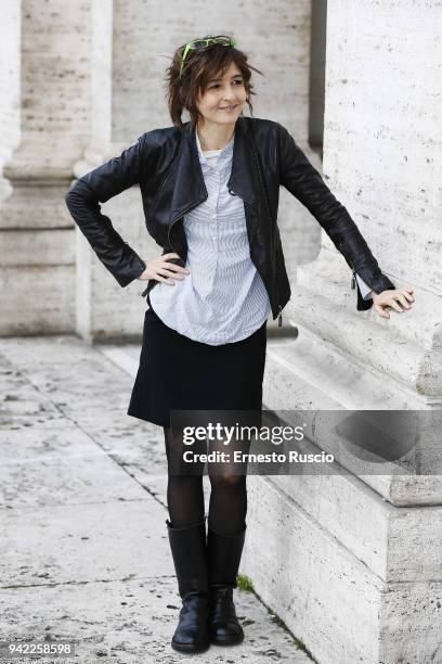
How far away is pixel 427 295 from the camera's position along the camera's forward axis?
562 centimetres

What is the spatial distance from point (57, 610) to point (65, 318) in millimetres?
6781

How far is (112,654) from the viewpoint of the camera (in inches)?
239

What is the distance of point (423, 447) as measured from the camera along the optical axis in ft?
18.0

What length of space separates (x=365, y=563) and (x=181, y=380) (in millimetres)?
734

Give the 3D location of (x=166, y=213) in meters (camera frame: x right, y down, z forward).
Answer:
(-0.15, -0.32, 5.74)

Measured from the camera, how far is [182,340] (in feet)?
19.2

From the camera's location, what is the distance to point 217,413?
5.88 m

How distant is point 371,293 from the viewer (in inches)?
229

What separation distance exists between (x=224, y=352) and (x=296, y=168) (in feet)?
1.77

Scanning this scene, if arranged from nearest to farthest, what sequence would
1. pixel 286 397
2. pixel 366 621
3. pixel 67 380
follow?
1. pixel 366 621
2. pixel 286 397
3. pixel 67 380

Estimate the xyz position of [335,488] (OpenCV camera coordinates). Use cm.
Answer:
(32, 44, 590)

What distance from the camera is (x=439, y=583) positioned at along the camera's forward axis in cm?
550

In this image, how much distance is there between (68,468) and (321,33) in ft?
18.3

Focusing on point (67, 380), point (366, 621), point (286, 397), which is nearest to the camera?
point (366, 621)

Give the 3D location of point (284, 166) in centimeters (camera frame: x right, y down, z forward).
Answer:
(17, -45, 582)

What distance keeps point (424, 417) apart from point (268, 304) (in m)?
0.63

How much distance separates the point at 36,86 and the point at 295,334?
2.23 meters

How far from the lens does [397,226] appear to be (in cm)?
582

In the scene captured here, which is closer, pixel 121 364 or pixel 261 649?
pixel 261 649

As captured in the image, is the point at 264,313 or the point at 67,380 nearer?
the point at 264,313

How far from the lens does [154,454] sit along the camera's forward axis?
368 inches
